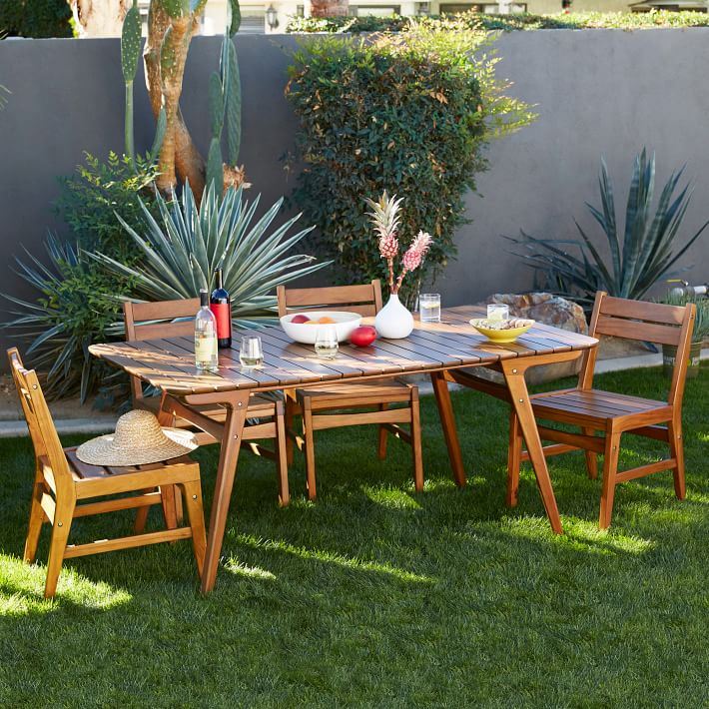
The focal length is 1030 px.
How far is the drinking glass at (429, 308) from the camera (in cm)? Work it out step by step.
Opposite edges: (429, 293), (429, 322)
Actual size ≈ 12.4 cm
Apparent size = 322 − 293 = 29 px
Depth = focal length × actual size ÷ apparent size = 1030 × 12.4 ÷ 29 = 440.4 cm
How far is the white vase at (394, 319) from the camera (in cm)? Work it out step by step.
Opposite edges: (394, 293), (394, 339)
Actual size ≈ 18.0 cm
Apparent size = 339 − 293 = 46 px
Depth = focal length × actual size ÷ apparent size = 1030 × 18.0 ÷ 46 = 403.0 cm
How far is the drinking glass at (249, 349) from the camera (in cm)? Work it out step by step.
Opposite edges: (251, 334), (251, 368)
Actual size ≈ 11.5 cm
Apparent size = 368 − 334 = 34 px
Depth = focal length × actual size ÷ apparent size = 1030 × 11.5 ÷ 34 = 348.4 cm
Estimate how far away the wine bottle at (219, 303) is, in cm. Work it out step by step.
Opposite edges: (217, 268), (223, 348)
Actual size ≈ 30.4 cm
Apparent size = √((223 − 217)² + (348 − 268)²) = 80 px
Depth = focal length × actual size ÷ apparent size = 1030 × 30.4 ÷ 80 = 391.4 cm
